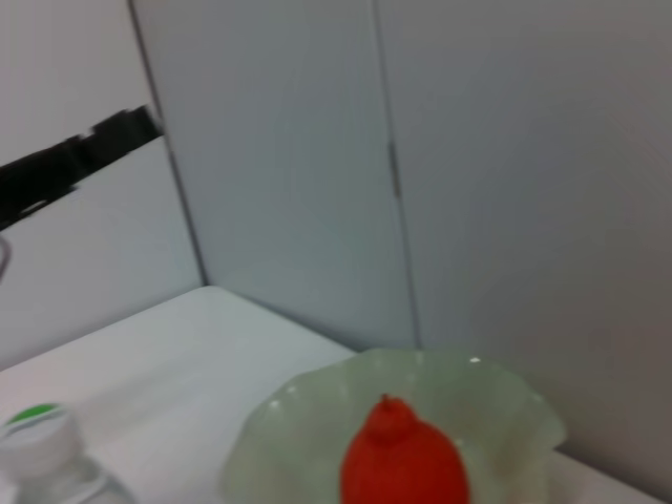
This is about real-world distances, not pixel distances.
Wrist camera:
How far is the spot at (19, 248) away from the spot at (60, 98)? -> ~18.0 centimeters.
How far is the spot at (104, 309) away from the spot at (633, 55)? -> ~69.6 centimeters.
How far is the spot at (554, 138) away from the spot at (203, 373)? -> ~41.9 centimeters.
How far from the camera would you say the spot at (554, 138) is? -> ~39.5 centimeters.
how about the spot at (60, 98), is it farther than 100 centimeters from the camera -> Nope.
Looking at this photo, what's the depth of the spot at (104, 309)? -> ~82.8 centimeters.
